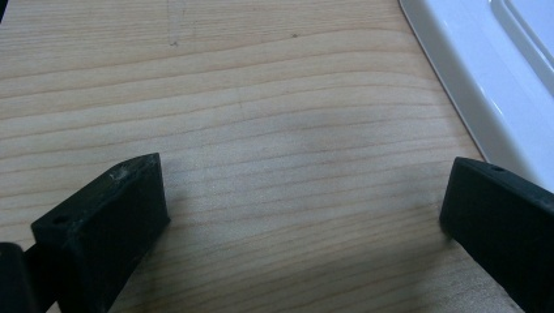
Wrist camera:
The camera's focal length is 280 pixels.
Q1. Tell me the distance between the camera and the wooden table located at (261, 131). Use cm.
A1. About 10.9 centimeters.

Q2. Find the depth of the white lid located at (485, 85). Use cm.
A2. About 10.7 centimeters.

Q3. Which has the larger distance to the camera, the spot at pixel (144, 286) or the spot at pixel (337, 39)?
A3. The spot at pixel (337, 39).

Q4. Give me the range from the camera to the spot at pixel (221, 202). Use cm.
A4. About 9.7 centimeters.

